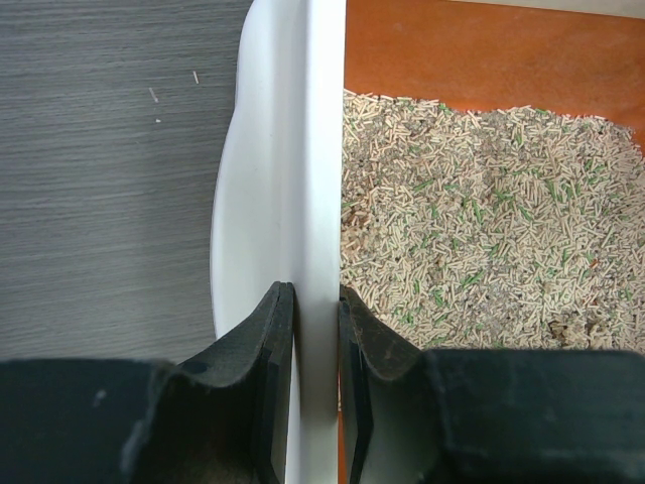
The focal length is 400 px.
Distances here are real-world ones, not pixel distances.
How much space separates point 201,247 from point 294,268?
0.161 m

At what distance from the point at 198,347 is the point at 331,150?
20.8 centimetres

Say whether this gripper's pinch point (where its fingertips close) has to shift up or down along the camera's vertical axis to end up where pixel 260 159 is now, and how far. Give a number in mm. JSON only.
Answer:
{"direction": "up", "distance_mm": 57}

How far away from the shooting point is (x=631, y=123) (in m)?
0.316

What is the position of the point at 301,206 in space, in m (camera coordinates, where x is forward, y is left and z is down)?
(0.124, 0.007, -0.012)

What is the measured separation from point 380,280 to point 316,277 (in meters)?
0.158

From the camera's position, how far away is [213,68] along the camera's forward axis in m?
0.273

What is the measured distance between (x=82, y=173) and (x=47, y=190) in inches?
0.95

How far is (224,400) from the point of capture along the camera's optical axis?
0.148 ft

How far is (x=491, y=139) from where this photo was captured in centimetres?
29.9

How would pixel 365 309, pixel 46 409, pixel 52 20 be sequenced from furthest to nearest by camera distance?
pixel 52 20, pixel 365 309, pixel 46 409

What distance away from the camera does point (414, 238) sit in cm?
28.3

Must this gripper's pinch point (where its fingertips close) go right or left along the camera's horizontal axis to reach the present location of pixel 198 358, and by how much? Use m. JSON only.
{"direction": "left", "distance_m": 0.021}

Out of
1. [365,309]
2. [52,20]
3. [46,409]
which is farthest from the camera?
[52,20]

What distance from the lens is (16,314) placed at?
0.853 ft

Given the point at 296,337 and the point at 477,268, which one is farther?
the point at 477,268

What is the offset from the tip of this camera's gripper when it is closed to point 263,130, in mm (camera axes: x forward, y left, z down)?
(32, 24, -70)

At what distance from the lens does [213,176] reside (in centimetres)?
27.6

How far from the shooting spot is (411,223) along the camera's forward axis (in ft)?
0.926

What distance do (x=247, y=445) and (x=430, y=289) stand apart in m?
0.242

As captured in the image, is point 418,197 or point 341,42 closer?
point 341,42

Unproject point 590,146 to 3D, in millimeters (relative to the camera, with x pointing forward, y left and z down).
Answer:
(312, -212, -78)

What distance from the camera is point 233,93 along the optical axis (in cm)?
27.5

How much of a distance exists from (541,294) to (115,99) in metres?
0.340

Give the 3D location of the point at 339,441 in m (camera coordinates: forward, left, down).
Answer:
(0.139, -0.006, 0.069)

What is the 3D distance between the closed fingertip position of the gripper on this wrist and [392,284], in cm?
14.0

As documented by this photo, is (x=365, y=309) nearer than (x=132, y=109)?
Yes
